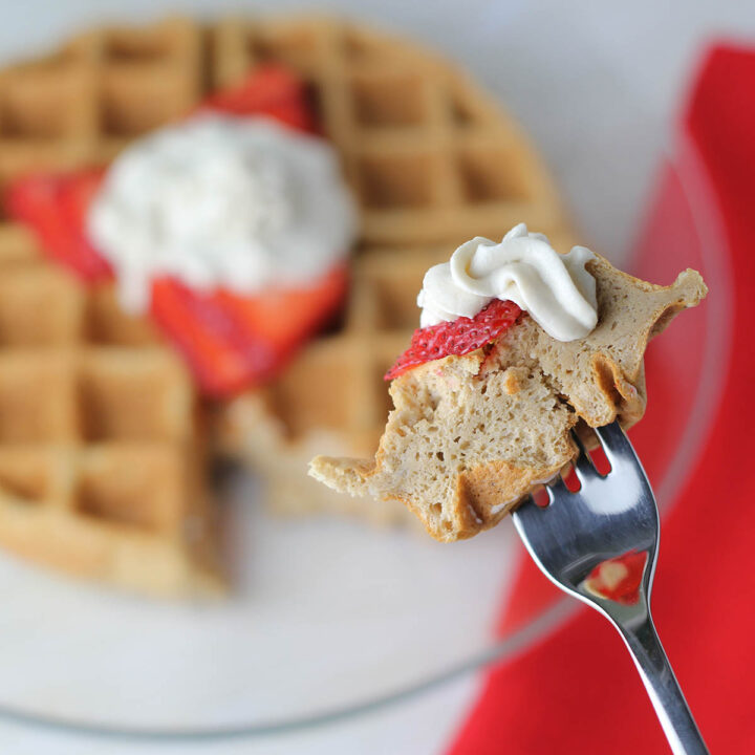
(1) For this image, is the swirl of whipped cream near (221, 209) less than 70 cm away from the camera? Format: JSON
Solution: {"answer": true}
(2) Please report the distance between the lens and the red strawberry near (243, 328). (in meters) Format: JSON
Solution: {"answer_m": 0.359}
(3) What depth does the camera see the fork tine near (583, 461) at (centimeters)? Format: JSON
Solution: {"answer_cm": 23.9}
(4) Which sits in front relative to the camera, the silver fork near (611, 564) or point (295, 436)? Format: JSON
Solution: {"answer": "silver fork near (611, 564)"}
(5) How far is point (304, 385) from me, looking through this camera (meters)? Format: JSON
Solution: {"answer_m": 0.362}
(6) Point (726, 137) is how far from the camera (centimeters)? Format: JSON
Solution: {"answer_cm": 39.7}
